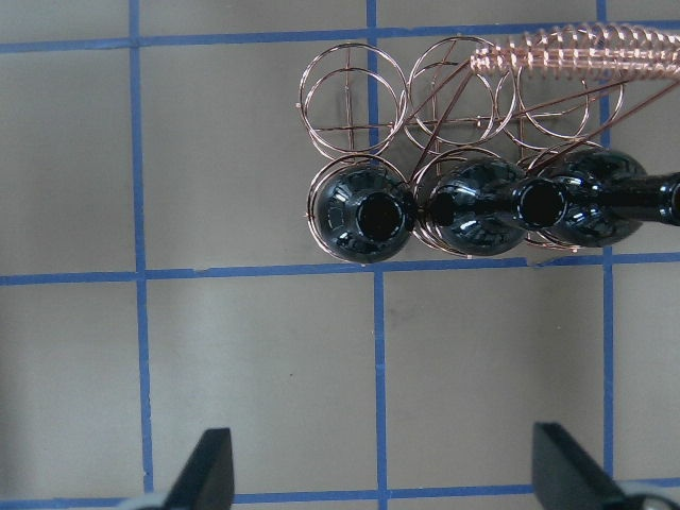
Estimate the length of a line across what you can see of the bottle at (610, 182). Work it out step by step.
Real size: about 6.3 cm
Edge pixels: (608, 150), (615, 241)
Size in the image = sqrt((615 - 608)^2 + (241 - 150)^2) = 91 px
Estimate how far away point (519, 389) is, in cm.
50.6
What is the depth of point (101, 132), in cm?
49.6
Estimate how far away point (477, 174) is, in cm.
34.0
